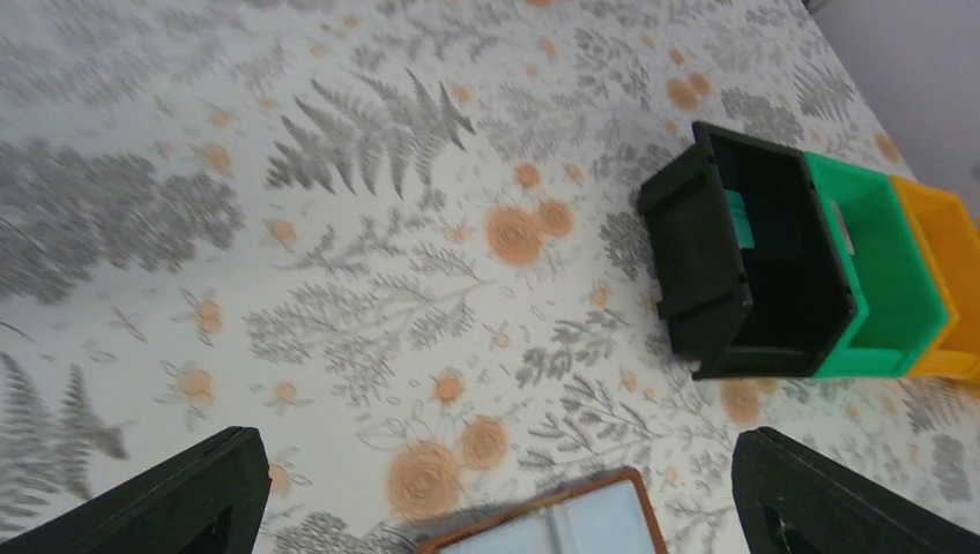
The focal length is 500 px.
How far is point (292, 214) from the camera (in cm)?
29.6
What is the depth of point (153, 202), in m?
0.266
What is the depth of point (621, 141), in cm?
44.0
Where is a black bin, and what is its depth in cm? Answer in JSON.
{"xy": [729, 328], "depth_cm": 32.2}
